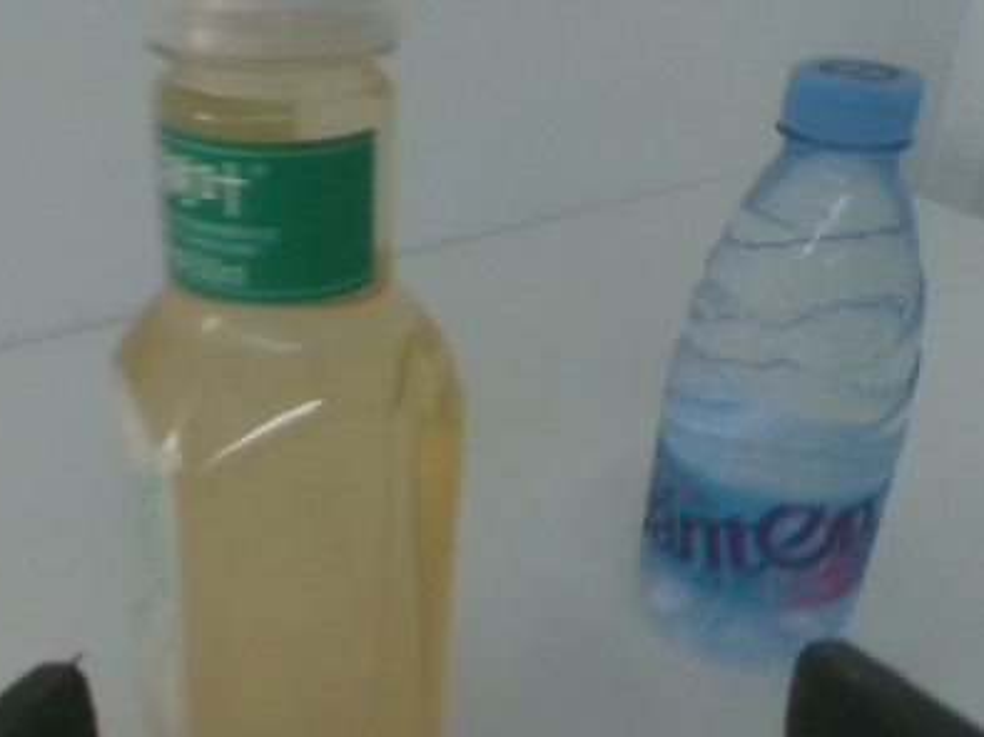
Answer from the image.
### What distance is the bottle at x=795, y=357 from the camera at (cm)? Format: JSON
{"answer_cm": 28.5}

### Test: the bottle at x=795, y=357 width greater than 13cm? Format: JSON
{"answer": false}

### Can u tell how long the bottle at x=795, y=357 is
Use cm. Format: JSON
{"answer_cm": 16.5}

